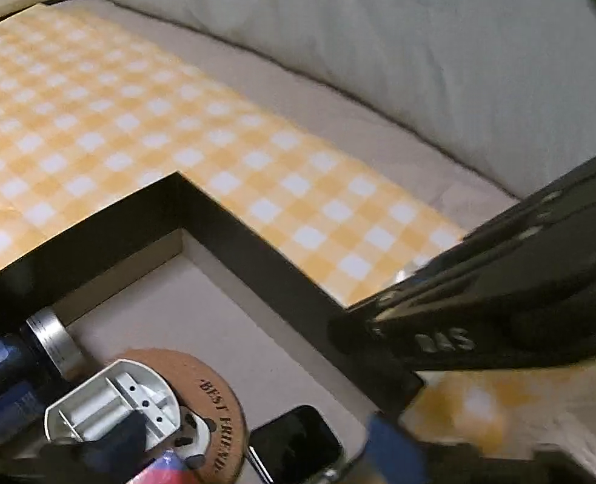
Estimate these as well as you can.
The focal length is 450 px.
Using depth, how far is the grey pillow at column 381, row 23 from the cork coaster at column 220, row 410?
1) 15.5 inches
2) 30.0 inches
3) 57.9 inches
1
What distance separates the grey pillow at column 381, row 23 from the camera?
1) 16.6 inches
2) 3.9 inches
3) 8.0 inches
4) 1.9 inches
1
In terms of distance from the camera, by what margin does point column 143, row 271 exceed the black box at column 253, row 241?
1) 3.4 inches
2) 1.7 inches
2
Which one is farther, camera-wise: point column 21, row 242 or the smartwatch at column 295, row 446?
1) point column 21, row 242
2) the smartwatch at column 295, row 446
1
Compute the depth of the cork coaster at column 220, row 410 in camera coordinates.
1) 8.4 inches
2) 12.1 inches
1
